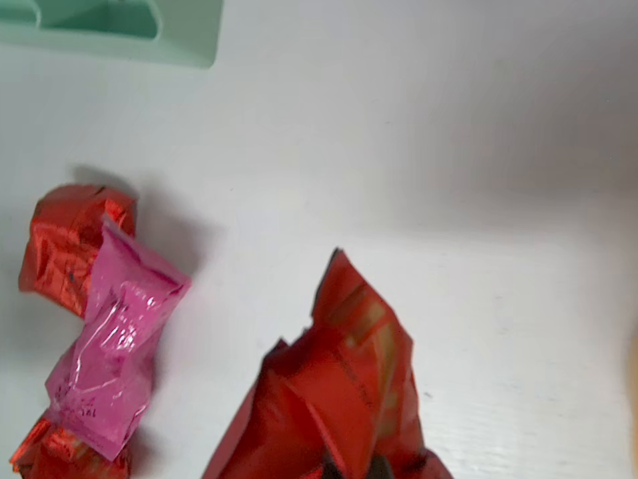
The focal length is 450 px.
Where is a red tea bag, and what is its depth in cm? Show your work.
Pixel: (64, 244)
Edge pixels: (49, 298), (99, 186)
Apparent size = √((99 - 49)² + (298 - 186)²) = 123 px
True size ≈ 6.7 cm
Distance from the camera = focal length · true size / apparent size = 450 · 6.7 / 123 = 24.5 cm
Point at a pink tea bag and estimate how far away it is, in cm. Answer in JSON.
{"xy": [99, 383], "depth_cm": 23.1}
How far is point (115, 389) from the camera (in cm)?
23.3
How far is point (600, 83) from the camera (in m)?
0.188
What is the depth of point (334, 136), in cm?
22.5
